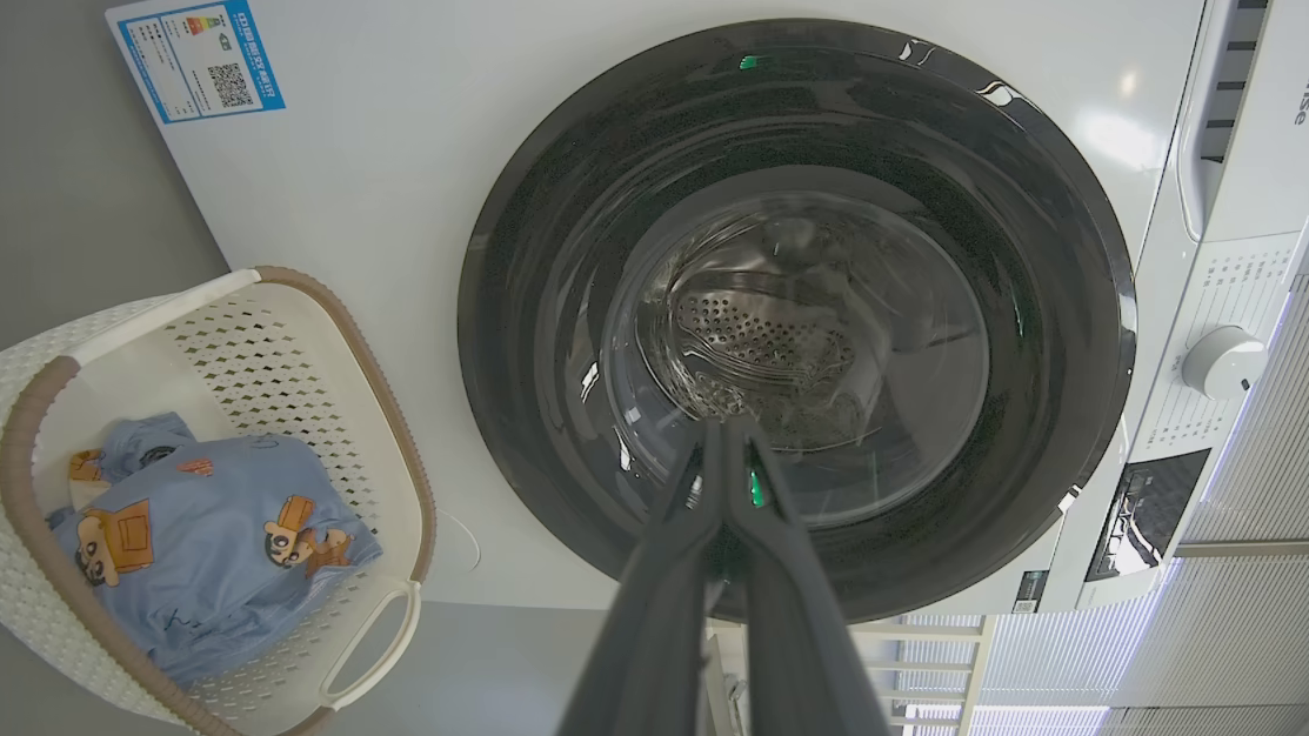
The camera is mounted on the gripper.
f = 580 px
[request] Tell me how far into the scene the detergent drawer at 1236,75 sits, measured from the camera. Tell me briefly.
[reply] The detergent drawer at 1236,75 sits about 31 cm away.
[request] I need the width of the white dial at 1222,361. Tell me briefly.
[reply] Something like 5 cm.
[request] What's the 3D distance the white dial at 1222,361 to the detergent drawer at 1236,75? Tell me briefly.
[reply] Looks like 19 cm.
